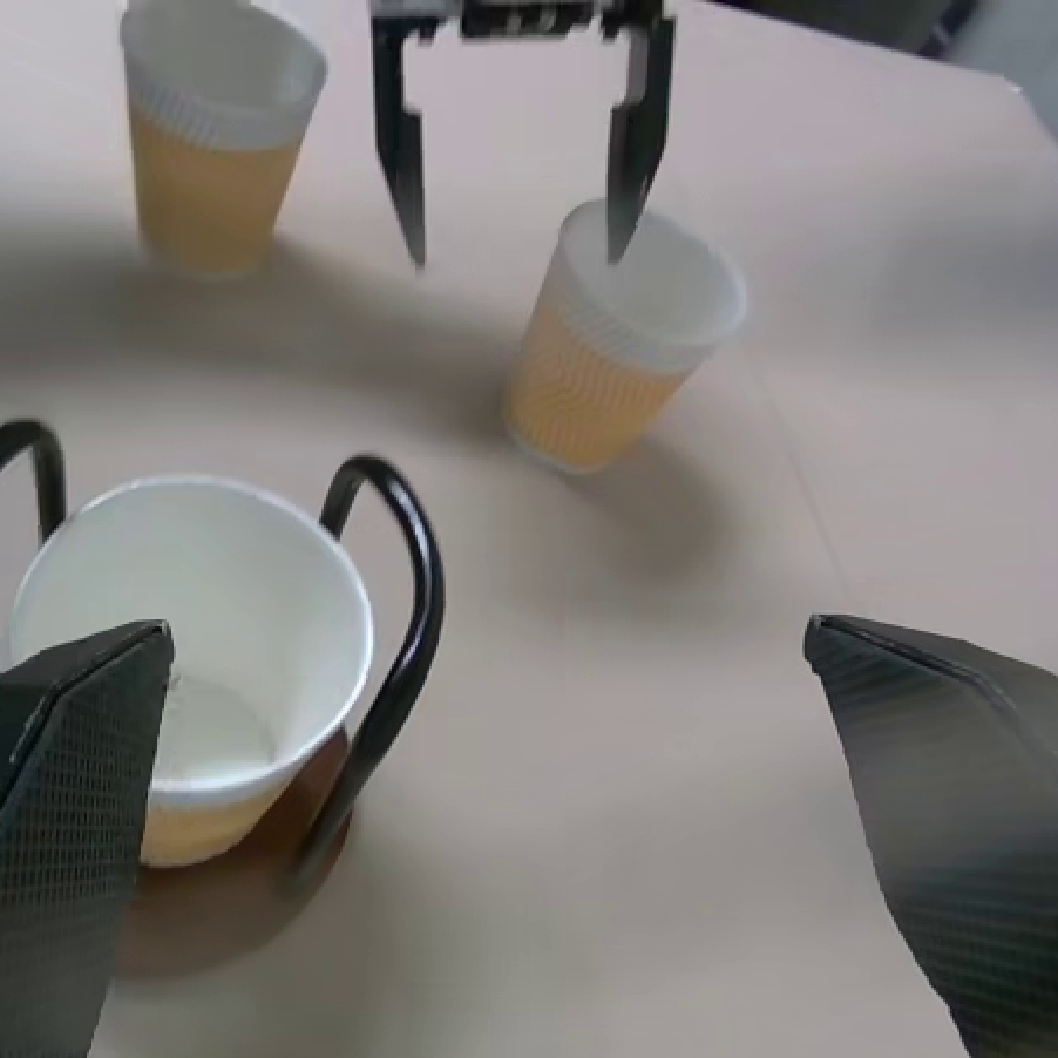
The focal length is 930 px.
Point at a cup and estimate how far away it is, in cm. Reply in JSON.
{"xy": [615, 338], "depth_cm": 31.0}
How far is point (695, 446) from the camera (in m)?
0.407
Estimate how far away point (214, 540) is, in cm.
20.7
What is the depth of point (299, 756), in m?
0.182
